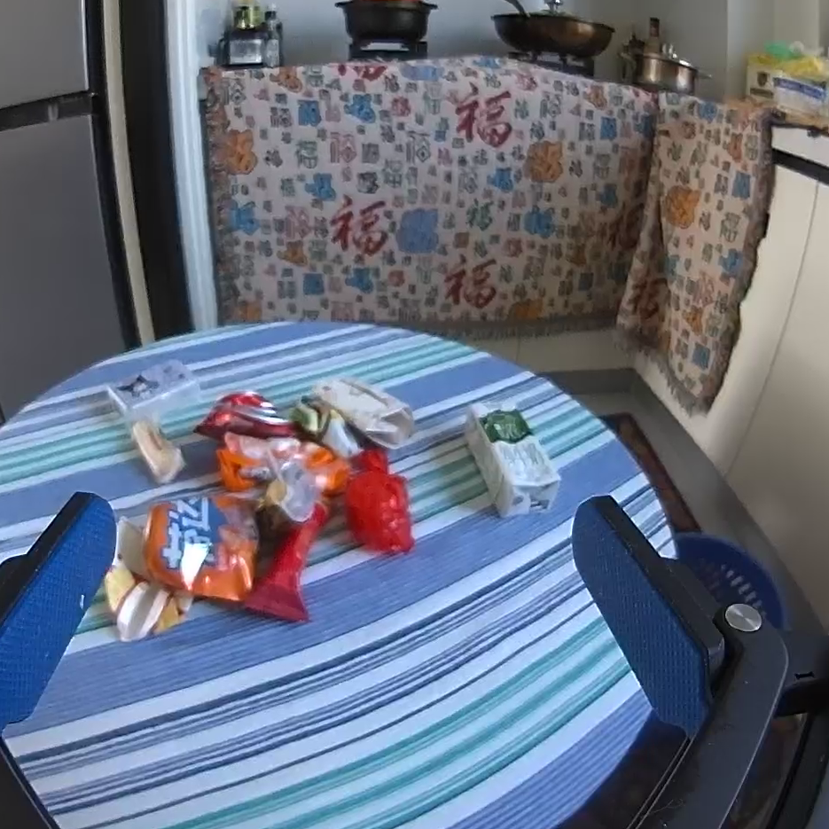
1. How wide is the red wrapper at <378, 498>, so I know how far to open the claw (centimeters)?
4.6 cm
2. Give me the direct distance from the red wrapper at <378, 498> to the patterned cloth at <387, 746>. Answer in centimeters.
17.5 cm
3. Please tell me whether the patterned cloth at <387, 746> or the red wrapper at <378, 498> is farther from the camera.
the red wrapper
